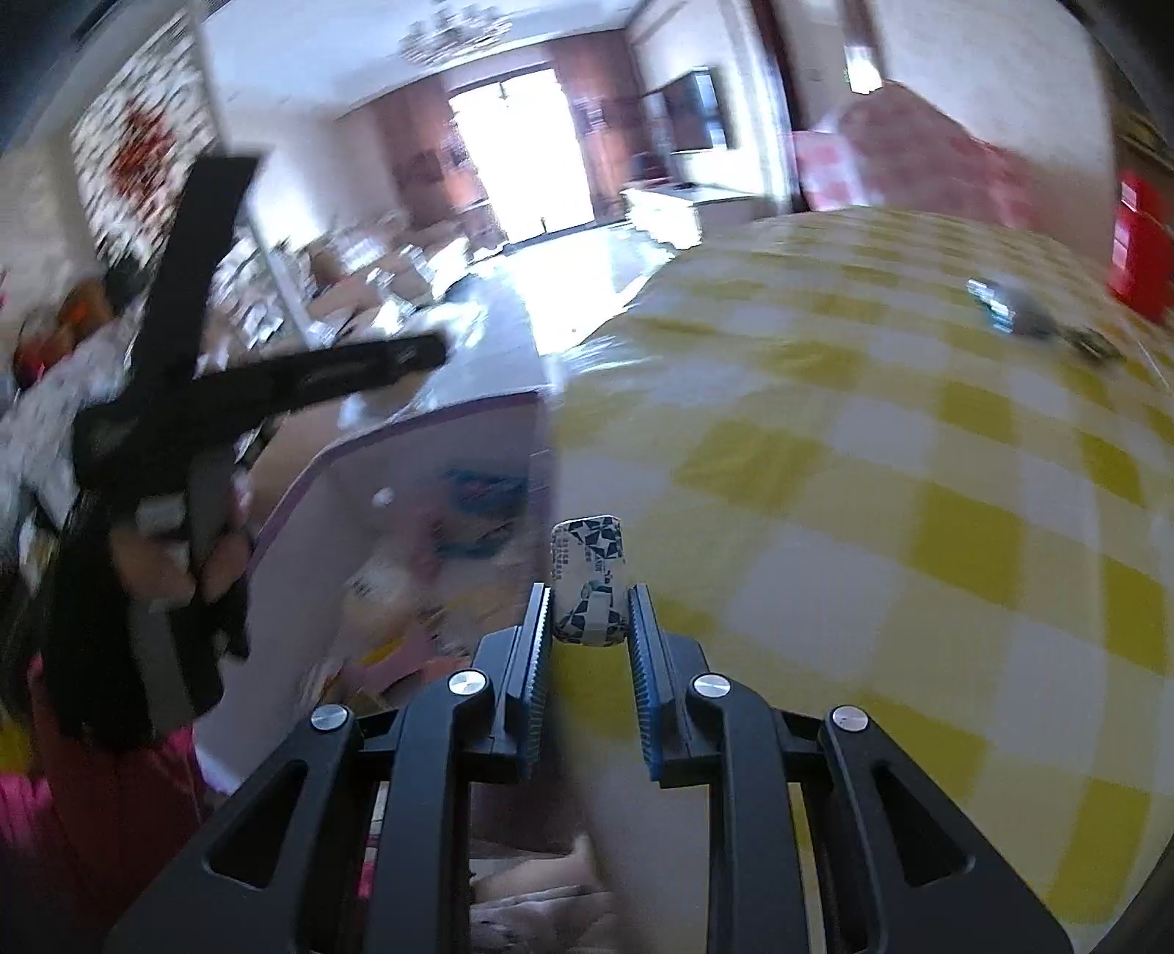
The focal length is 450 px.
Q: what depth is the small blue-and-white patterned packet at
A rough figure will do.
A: 5 inches.
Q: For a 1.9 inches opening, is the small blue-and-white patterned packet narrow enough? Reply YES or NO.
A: YES.
